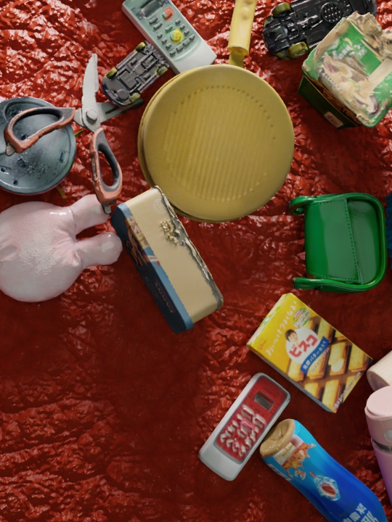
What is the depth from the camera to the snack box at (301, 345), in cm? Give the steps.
Opposite edges: (265, 316), (354, 387)
Real span across the line of sight ≈ 14.4 cm
Apparent span = sqrt((354 - 265)^2 + (387 - 316)^2) = 114 px
Focal length ≈ 670 px
Depth = focal length * real span / apparent span = 670 * 14.4 / 114 = 84.6 cm
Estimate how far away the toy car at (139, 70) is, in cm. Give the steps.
Opposite edges: (107, 98), (159, 52)
Real span across the line of sight ≈ 8.7 cm
Apparent span = sqrt((159 - 107)^2 + (98 - 52)^2) = 69 px
Depth = focal length * real span / apparent span = 670 * 8.7 / 69 = 84.5 cm
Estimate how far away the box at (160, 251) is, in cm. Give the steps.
Opposite edges: (131, 198), (201, 319)
Real span across the line of sight ≈ 16.9 cm
Apparent span = sqrt((201 - 131)^2 + (319 - 198)^2) = 140 px
Depth = focal length * real span / apparent span = 670 * 16.9 / 140 = 80.9 cm
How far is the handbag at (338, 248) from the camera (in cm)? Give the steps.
Opposite edges: (338, 193), (338, 292)
Real span across the line of sight ≈ 12.6 cm
Apparent span = 292 - 193 = 99 px
Depth = focal length * real span / apparent span = 670 * 12.6 / 99 = 85.3 cm
